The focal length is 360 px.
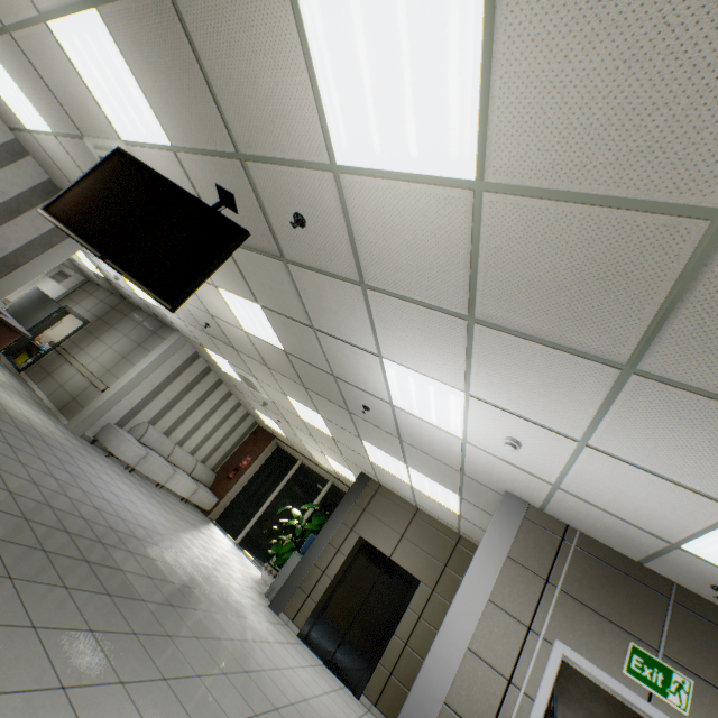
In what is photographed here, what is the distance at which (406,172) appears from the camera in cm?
209

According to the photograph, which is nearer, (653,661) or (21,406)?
(653,661)

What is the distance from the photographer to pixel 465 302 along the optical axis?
257cm

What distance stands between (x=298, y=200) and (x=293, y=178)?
0.17 m

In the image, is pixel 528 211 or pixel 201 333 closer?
pixel 528 211

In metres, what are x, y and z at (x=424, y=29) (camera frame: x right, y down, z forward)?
(0.28, -1.42, 1.55)

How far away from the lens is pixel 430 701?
3434mm

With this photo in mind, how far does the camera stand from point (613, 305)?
1.93 m

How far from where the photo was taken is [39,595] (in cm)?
270

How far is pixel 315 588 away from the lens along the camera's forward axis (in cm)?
733

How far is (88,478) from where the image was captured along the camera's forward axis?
607cm

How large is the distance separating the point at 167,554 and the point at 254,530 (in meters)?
6.07

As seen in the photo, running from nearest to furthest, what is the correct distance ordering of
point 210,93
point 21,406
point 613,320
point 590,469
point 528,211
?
point 528,211 < point 613,320 < point 210,93 < point 590,469 < point 21,406

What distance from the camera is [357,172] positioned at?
2.32 meters

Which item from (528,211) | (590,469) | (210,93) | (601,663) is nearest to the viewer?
(528,211)

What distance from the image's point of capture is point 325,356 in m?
4.85

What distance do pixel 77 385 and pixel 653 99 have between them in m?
11.6

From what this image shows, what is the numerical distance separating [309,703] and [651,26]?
6551 millimetres

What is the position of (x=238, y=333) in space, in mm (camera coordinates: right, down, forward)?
(-2178, -456, 6484)

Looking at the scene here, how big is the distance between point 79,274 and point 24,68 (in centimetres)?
1106

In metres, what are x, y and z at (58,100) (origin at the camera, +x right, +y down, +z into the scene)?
(-3.39, -2.92, 4.06)

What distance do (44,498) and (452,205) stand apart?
17.5 ft

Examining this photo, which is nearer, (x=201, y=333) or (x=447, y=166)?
(x=447, y=166)
